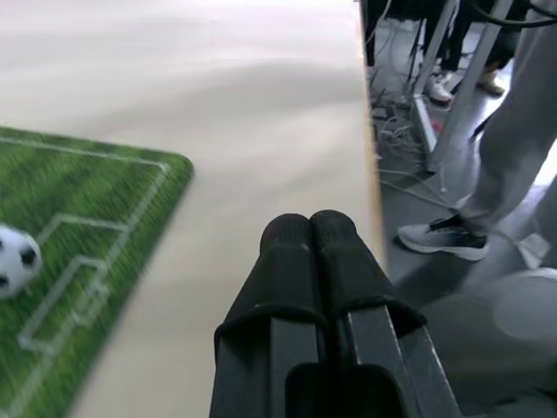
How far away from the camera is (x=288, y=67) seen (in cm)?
32.6

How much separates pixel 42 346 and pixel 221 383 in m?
0.086

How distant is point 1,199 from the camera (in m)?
0.172

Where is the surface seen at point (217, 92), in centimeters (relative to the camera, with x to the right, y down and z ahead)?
(-4.0, -7.7, 27.9)

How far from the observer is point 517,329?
1.058ft

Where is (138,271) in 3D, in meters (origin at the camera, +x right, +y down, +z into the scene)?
(-0.049, 0.022, 0.148)

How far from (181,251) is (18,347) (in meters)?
0.060

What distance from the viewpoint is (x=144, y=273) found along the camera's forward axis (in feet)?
0.484

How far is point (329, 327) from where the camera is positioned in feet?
0.209

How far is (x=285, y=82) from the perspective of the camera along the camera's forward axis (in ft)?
0.986

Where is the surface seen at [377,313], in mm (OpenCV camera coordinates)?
(15, 16, 64)

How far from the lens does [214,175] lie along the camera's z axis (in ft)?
0.659

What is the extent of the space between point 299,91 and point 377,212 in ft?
0.431

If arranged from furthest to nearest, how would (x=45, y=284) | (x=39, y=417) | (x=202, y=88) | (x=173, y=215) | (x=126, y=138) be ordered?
(x=202, y=88)
(x=126, y=138)
(x=173, y=215)
(x=45, y=284)
(x=39, y=417)

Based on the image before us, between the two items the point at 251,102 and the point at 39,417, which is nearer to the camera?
the point at 39,417

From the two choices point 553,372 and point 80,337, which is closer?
point 80,337

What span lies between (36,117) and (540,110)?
1054mm

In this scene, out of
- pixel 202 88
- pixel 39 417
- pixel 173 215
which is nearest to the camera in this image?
pixel 39 417

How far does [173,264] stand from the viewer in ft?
0.502

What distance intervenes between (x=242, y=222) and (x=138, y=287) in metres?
0.051

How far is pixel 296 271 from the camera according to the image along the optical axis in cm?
7.1

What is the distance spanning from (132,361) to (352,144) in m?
0.166
